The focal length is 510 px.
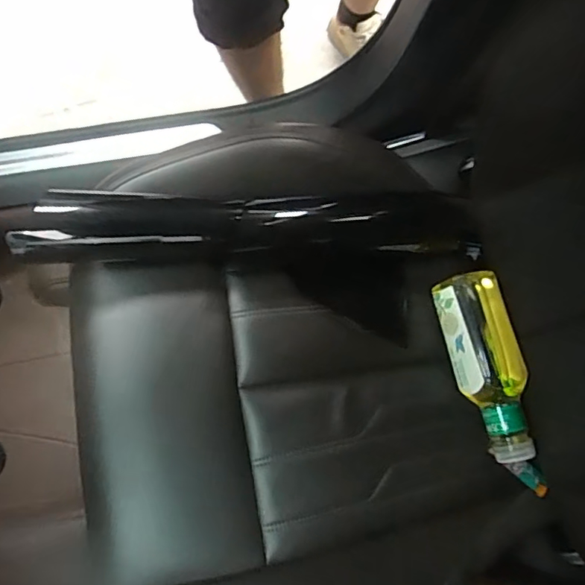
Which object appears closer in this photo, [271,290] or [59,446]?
[271,290]

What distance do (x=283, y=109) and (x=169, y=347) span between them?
0.395 meters

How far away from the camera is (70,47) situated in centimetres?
120.1

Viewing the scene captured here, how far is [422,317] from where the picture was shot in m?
0.599

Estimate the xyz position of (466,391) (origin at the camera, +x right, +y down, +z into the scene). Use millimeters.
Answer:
(189, 109, 554)

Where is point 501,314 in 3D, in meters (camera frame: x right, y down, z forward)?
(0.229, 0.025, 0.562)

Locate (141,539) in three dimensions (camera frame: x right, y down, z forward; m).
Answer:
(-0.144, 0.236, 0.478)

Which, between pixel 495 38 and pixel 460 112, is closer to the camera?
pixel 495 38

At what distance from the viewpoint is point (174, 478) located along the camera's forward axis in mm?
495

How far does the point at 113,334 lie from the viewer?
0.532 metres

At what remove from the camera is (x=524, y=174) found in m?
0.583

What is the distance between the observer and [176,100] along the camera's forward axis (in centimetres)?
122.8

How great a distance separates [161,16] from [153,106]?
0.688 ft

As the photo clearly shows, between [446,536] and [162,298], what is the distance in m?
0.374

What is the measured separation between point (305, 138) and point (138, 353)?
0.305 m

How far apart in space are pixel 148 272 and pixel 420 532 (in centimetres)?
38.3

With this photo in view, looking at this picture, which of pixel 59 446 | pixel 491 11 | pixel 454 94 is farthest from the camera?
pixel 59 446

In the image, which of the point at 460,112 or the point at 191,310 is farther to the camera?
the point at 460,112

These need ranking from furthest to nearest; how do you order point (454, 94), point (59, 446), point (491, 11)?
1. point (59, 446)
2. point (454, 94)
3. point (491, 11)

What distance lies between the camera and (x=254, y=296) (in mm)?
560

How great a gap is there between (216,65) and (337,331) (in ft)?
2.967

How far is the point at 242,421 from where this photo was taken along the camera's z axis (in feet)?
1.712

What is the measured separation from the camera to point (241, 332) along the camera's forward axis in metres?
0.546
